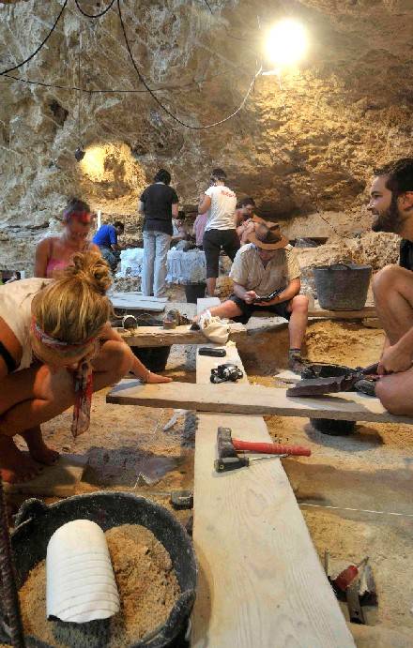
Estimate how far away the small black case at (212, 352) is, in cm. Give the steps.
Edges: (198, 351), (226, 353)
Real size: about 23.1 cm
Size in the image = sqrt((226 - 198)^2 + (353 - 351)^2) = 28 px
Focal length: about 400 px
Distance = focal length * real size / size in the image = 400 * 23.1 / 28 = 330.0 cm
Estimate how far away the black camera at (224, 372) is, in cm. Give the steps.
Edges: (210, 375), (243, 373)
Real size: about 22.4 cm
Size in the image = sqrt((243 - 210)^2 + (375 - 373)^2) = 33 px
Distance = focal length * real size / size in the image = 400 * 22.4 / 33 = 271.5 cm
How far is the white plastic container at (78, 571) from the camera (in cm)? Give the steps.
Edges: (82, 519), (82, 624)
Real size: about 26.1 cm
Size in the image = 624 - 519 = 105 px
Distance = focal length * real size / size in the image = 400 * 26.1 / 105 = 99.4 cm
